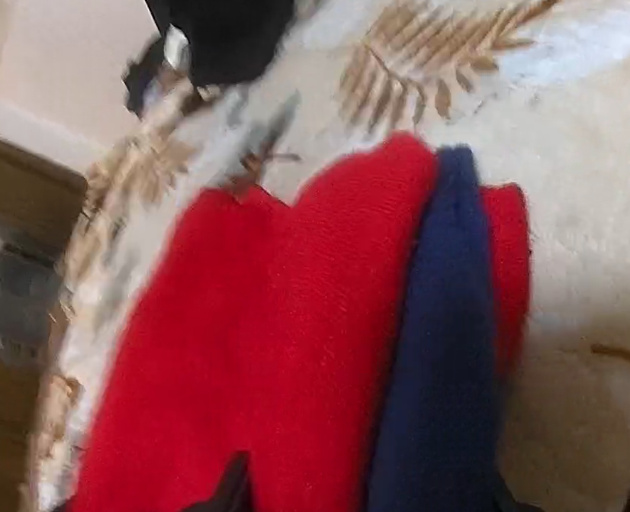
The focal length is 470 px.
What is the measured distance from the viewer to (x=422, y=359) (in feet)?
0.326

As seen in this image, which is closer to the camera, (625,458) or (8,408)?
(625,458)

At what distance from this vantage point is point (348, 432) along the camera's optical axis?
0.094 m

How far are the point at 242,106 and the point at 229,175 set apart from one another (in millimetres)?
103

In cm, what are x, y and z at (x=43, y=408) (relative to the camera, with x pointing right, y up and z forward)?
(-47.5, -23.8, 67.8)

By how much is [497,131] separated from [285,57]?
12.03 inches

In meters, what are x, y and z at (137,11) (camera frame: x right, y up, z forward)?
(-0.398, 0.560, 0.894)

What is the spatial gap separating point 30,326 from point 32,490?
0.607m

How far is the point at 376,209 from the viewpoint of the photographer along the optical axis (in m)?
0.125

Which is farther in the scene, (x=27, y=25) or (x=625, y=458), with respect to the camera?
(x=27, y=25)

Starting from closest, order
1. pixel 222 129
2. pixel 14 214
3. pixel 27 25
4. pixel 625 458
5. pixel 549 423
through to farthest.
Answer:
pixel 625 458 < pixel 549 423 < pixel 222 129 < pixel 27 25 < pixel 14 214

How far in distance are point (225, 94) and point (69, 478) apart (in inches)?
18.40

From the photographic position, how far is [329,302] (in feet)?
0.370

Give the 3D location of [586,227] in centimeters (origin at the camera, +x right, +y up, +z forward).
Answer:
(8.8, 1.3, 13.6)

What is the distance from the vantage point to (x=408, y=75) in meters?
0.259

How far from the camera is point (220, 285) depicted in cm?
20.0

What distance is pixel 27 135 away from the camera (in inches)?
46.87

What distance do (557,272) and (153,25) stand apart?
1.057 metres

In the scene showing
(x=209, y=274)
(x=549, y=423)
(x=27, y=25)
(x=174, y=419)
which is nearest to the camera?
(x=549, y=423)

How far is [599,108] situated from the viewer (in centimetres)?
14.9

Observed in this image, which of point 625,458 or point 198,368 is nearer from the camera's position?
point 625,458

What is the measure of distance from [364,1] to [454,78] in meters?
0.183

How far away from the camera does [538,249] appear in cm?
14.6
